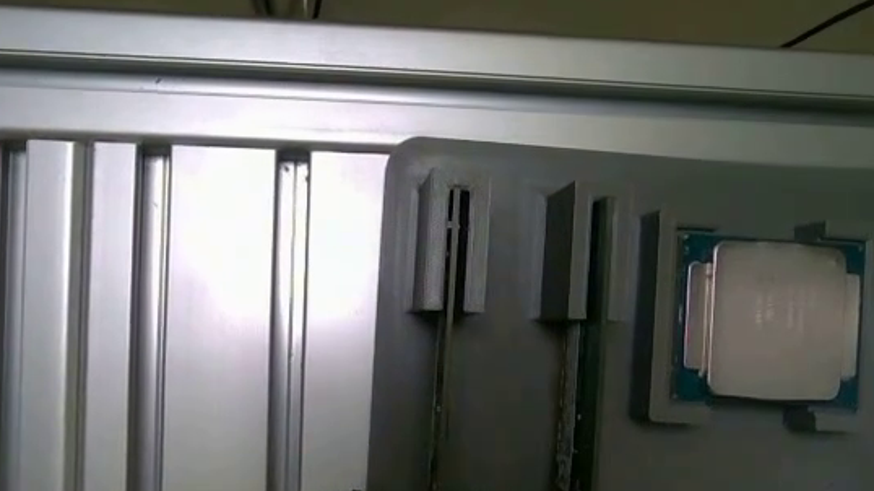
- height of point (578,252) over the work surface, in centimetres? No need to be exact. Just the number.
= 2
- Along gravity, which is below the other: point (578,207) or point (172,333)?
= point (172,333)
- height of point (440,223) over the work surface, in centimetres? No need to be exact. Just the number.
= 2
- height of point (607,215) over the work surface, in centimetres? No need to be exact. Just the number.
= 2
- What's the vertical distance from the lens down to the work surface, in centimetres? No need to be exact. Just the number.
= 18
